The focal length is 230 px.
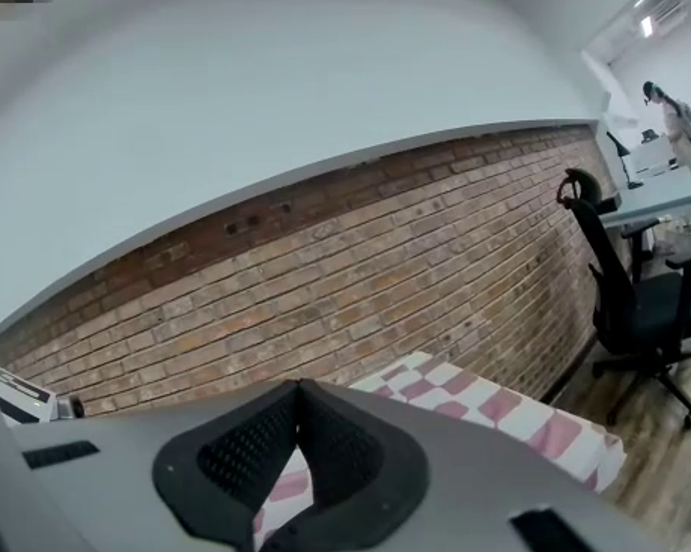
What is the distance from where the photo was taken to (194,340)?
0.610 metres

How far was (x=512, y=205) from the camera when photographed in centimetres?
95.0

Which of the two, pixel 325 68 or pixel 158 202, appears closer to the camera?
pixel 158 202

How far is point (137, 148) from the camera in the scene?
470 mm

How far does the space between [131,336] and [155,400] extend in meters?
0.241

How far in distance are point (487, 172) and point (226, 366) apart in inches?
51.18

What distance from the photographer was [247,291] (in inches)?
26.03

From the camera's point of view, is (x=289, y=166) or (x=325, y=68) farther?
(x=325, y=68)

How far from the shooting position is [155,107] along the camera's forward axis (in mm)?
484

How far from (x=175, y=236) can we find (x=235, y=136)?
1.242ft

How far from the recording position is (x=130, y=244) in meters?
0.493

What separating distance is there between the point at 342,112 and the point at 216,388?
978 millimetres

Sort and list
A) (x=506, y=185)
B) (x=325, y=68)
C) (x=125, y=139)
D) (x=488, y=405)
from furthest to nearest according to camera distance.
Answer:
(x=506, y=185) > (x=325, y=68) > (x=125, y=139) > (x=488, y=405)

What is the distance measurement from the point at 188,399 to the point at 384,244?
84.3 centimetres

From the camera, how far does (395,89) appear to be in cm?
68.9

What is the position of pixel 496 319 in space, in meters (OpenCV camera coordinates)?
(0.625, 0.179, 0.879)

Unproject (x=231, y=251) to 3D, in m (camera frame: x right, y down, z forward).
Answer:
(-0.358, -0.076, 0.655)

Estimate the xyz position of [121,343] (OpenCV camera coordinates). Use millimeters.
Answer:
(-755, 244, 539)

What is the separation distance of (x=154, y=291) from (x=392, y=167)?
0.944 meters

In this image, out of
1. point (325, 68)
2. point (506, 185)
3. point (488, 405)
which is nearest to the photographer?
point (488, 405)

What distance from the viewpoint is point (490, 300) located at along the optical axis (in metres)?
0.874

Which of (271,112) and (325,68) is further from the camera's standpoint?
(325,68)

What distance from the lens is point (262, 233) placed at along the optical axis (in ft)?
2.240
